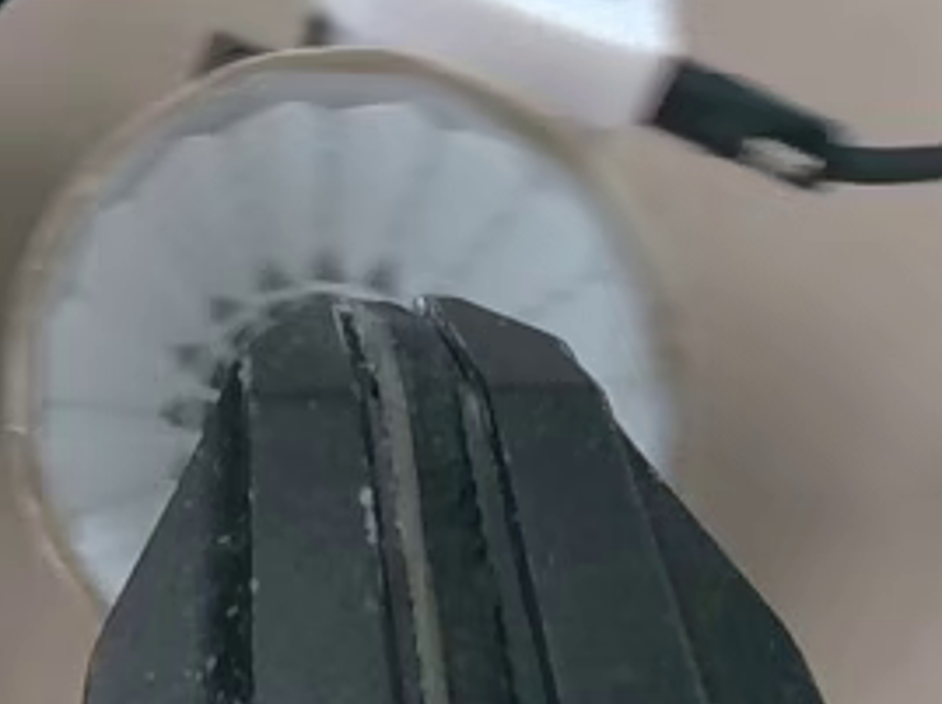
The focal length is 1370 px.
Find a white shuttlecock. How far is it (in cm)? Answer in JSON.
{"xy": [309, 169], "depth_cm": 14.1}
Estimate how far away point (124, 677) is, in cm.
6.4
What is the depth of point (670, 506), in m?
0.071
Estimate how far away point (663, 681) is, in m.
0.061
